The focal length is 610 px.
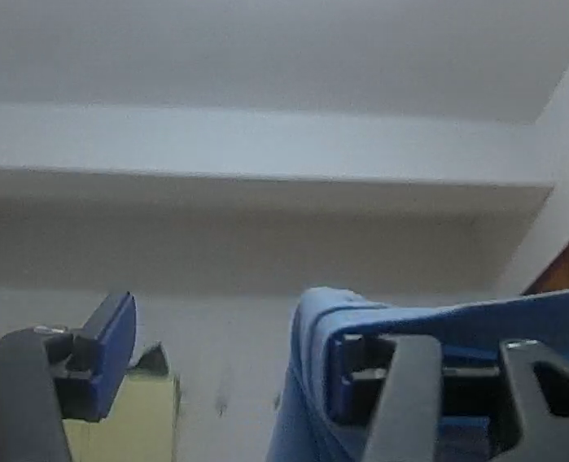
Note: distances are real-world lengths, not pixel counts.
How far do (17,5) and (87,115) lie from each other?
0.62m

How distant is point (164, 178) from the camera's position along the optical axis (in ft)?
8.15

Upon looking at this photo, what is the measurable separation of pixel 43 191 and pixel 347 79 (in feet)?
4.63

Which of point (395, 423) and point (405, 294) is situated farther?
point (405, 294)

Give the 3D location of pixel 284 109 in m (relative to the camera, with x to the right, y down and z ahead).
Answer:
(0.003, -0.530, 2.629)

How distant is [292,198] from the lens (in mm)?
2649

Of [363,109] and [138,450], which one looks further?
[363,109]

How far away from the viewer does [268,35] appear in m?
2.24

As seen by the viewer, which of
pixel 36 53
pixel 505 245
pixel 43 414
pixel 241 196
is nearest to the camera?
pixel 43 414

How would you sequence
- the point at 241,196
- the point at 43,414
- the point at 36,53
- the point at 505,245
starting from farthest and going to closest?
the point at 505,245 > the point at 241,196 > the point at 36,53 > the point at 43,414

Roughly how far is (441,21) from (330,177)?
2.570 ft

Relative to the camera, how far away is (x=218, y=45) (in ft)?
7.46

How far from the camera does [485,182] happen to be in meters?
2.60

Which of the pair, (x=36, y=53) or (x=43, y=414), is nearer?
(x=43, y=414)

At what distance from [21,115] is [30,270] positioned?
0.98 meters

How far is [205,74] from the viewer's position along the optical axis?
2.41m

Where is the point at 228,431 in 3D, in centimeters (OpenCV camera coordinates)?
(-24.7, 95.5, 277.2)

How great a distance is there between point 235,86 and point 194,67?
7.89 inches

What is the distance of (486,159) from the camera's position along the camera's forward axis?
2638 mm

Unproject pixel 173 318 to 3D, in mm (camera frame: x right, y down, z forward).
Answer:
(-556, 451, 3050)

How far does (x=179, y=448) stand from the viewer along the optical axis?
2.70 metres

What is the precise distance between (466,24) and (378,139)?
646 mm

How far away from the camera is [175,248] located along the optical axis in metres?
3.23
